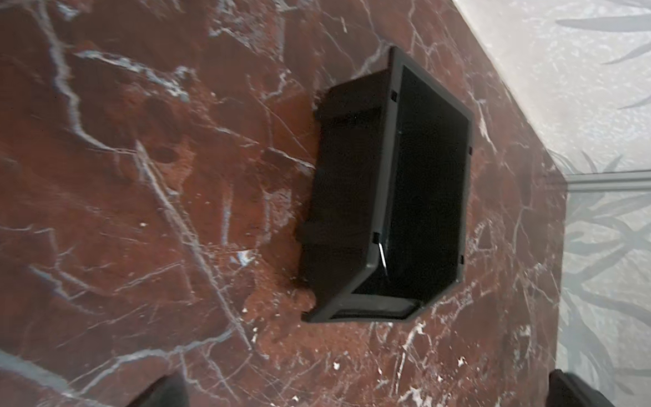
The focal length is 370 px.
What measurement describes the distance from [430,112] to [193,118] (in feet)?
0.66

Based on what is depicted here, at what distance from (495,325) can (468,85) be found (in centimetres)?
32.0

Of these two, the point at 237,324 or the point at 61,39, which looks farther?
the point at 237,324

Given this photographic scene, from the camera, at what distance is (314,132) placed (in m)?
0.30

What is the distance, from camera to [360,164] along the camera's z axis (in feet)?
0.83

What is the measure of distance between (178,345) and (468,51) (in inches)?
18.08

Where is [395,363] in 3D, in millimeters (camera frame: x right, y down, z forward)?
(71, 145, 365)

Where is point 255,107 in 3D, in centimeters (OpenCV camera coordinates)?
(-4.7, -6.3, 26.3)

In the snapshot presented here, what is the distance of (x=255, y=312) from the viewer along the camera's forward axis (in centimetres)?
26.4

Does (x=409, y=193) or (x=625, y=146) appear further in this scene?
(x=625, y=146)

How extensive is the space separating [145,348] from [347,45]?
0.842 feet

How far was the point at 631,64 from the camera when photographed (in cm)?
50.0

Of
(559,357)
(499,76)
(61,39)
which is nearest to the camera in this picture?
(61,39)

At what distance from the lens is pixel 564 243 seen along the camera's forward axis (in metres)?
0.82

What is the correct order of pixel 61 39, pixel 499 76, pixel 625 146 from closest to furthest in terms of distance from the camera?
pixel 61 39, pixel 499 76, pixel 625 146

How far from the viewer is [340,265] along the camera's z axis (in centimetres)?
24.7

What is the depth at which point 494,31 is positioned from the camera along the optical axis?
518 mm

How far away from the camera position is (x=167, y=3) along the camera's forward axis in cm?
22.5

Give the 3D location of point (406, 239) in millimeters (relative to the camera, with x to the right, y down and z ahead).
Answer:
(73, 29, 324)

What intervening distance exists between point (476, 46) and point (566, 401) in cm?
50.2

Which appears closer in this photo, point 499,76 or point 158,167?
point 158,167

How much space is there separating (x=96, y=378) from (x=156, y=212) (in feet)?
0.27

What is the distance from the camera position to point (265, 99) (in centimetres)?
26.8
